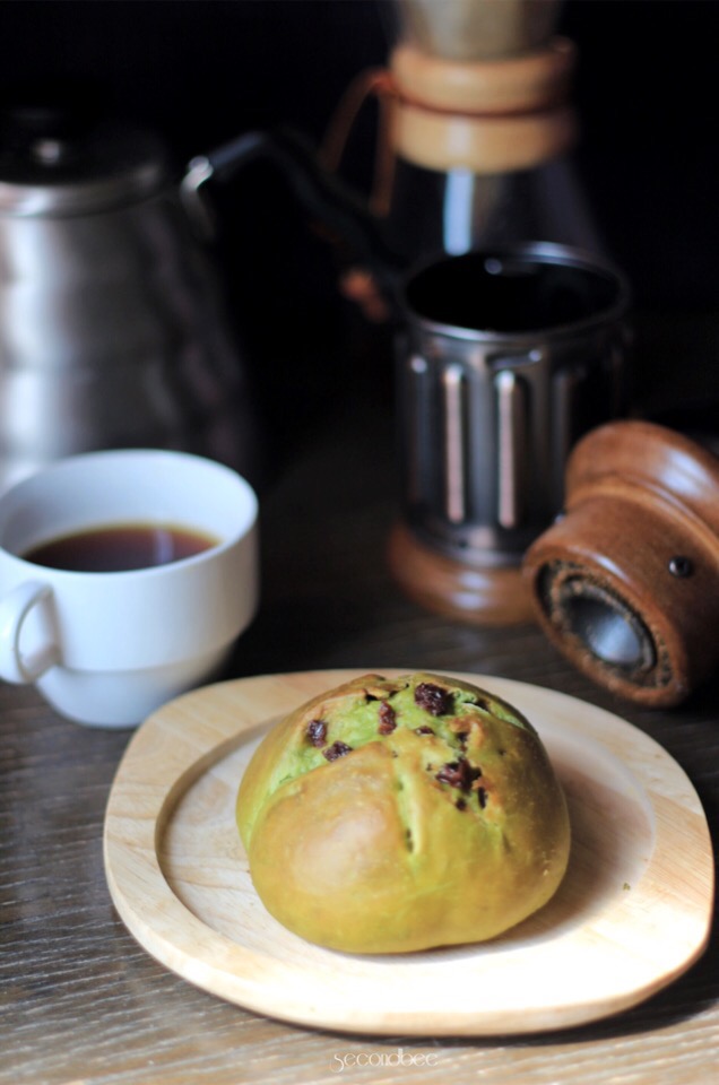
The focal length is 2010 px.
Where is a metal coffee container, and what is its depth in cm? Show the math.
Pixel: (500, 399)
Edge pixels: (439, 602), (547, 243)
Size in pixels = √((547 - 439)² + (602 - 243)²) = 375 px
Physical size ≈ 14.0 cm
Depth = focal length × physical size / size in pixels = 2010 × 14.0 / 375 = 75.0 cm
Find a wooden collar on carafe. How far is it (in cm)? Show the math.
Pixel: (483, 110)
Edge pixels: (395, 112), (571, 107)
Size in pixels = √((571 - 395)² + (112 - 107)²) = 176 px
Physical size ≈ 7.0 cm
Depth = focal length × physical size / size in pixels = 2010 × 7.0 / 176 = 79.9 cm
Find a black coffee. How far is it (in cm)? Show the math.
Pixel: (120, 548)
Edge pixels: (23, 555), (215, 539)
Size in pixels = √((215 - 23)² + (555 - 539)²) = 193 px
Physical size ≈ 7.0 cm
Depth = focal length × physical size / size in pixels = 2010 × 7.0 / 193 = 72.9 cm
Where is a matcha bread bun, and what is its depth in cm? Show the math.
Pixel: (403, 816)
Edge pixels: (237, 821), (565, 814)
Size in pixels = √((565 - 237)² + (821 - 814)²) = 328 px
Physical size ≈ 9.7 cm
Depth = focal length × physical size / size in pixels = 2010 × 9.7 / 328 = 59.4 cm
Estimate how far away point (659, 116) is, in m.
0.942
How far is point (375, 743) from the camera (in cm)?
60.2
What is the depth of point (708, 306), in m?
0.982
